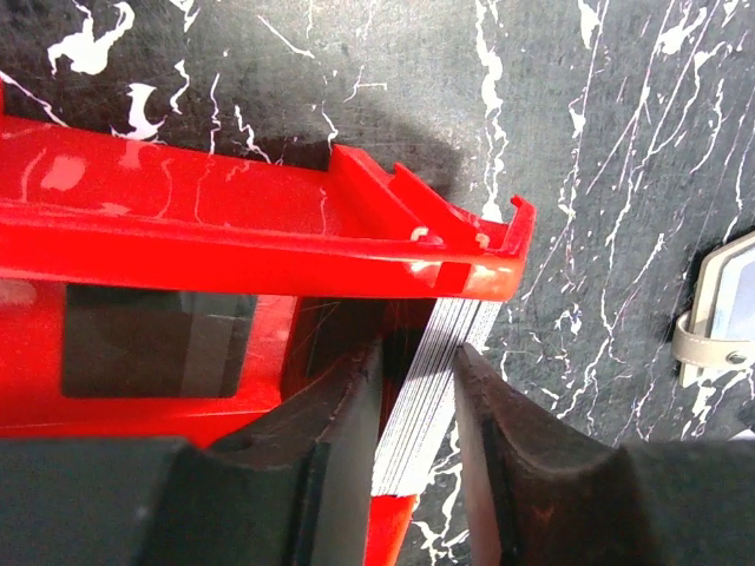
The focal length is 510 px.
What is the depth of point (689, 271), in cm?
26.9
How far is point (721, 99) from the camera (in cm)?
21.3
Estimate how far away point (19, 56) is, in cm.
11.7
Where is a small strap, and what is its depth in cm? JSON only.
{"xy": [698, 350], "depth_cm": 27.7}
